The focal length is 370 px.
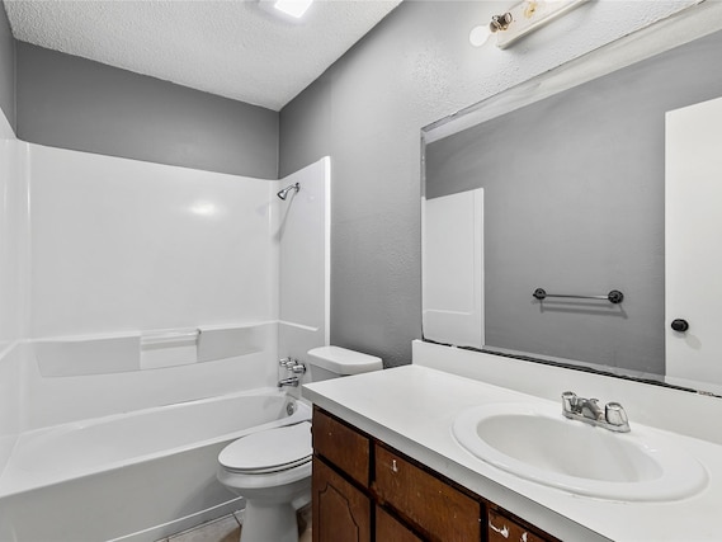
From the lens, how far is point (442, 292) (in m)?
1.54

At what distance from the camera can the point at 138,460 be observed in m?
1.71

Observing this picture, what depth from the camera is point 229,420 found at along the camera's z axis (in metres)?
2.48

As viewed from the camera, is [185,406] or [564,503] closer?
[564,503]

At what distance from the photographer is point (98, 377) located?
2144mm

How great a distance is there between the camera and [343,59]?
212 cm

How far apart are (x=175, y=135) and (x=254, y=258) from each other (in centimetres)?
99

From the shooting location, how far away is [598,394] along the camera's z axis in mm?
1044

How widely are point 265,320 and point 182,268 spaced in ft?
2.34

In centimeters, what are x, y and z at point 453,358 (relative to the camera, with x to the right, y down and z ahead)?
(36, 34, 143)

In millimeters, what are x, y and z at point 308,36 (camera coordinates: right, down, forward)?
(-280, -1252, 1950)

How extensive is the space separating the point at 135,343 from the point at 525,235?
2.28 meters

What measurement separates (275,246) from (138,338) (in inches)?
44.2

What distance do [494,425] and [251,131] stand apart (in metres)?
2.58

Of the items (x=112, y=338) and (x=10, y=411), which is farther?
(x=112, y=338)

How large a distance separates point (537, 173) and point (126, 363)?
8.01ft

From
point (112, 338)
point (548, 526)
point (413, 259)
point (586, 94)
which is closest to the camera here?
point (548, 526)

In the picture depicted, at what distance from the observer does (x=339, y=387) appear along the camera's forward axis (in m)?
1.28

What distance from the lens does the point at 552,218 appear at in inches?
47.2

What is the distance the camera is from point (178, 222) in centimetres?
245

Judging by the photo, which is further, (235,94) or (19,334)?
(235,94)

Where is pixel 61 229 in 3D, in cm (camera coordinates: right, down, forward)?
(-175, -24, 208)

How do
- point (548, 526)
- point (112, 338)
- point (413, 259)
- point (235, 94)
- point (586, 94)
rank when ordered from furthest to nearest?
point (235, 94) → point (112, 338) → point (413, 259) → point (586, 94) → point (548, 526)
